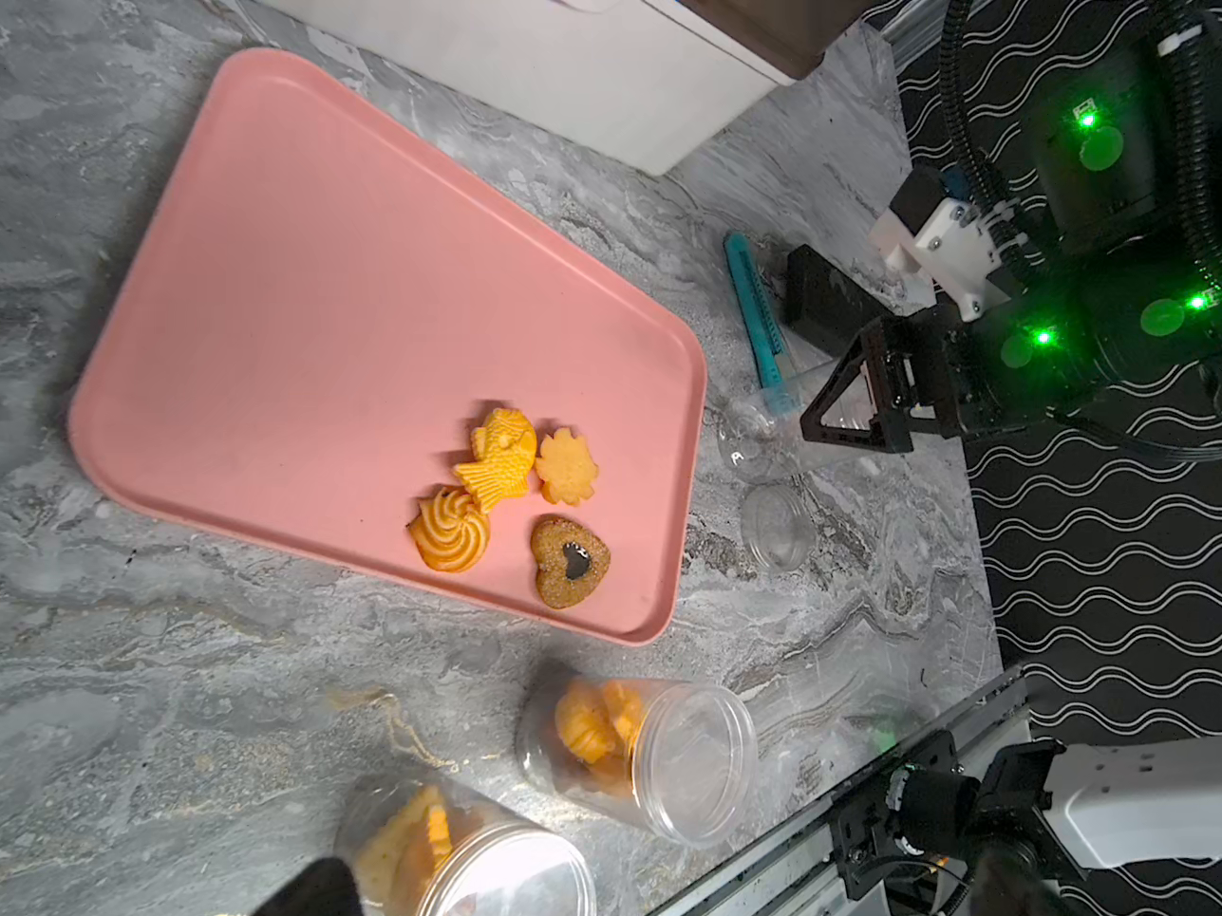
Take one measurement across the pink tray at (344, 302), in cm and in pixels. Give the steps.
Physical size ≈ 21.8 cm
Edge pixels: (346, 564), (508, 200)
Size in pixels = √((508 − 346)² + (564 − 200)²) = 398 px
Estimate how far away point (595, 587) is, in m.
0.379
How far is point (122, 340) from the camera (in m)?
0.257
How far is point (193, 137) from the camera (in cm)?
27.6
